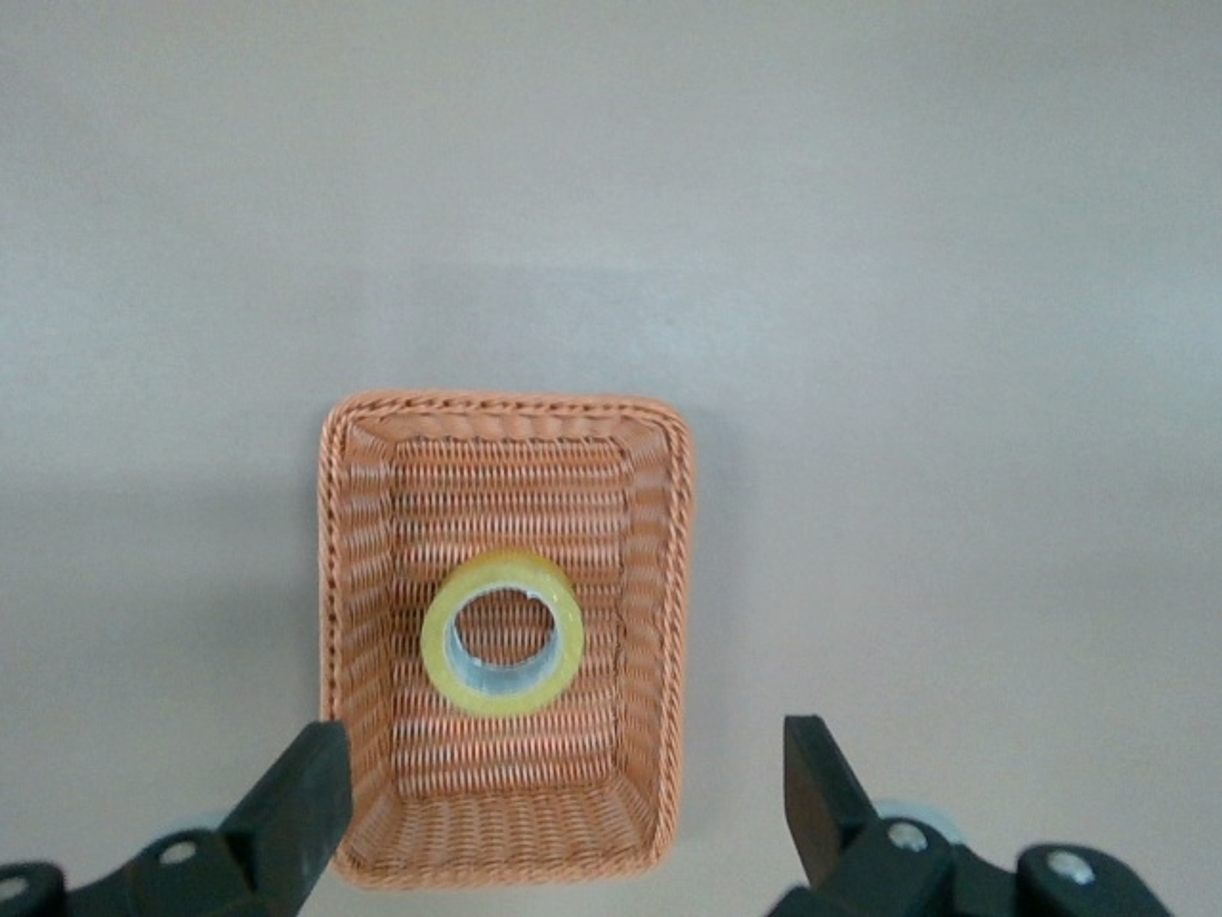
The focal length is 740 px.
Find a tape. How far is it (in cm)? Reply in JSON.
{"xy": [485, 688], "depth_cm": 52.3}
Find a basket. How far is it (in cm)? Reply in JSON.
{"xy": [554, 793], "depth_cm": 57.4}
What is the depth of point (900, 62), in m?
0.539
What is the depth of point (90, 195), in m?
0.484
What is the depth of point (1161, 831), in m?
0.633
